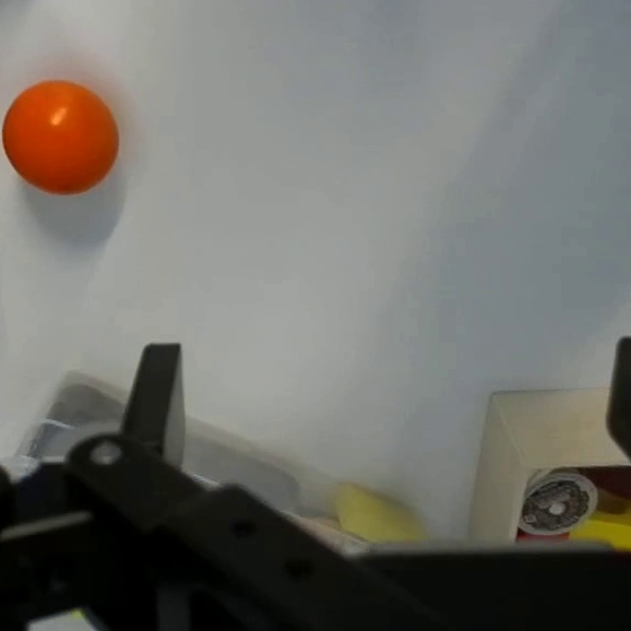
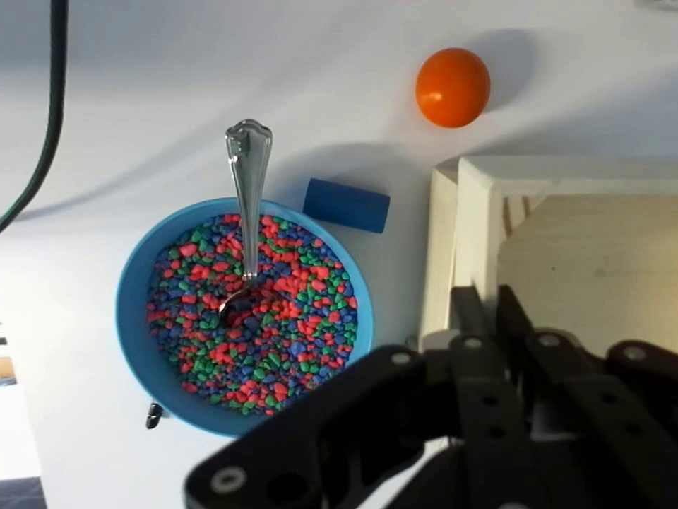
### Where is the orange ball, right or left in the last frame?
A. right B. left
A. right

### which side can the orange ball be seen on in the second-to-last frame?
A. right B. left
B. left

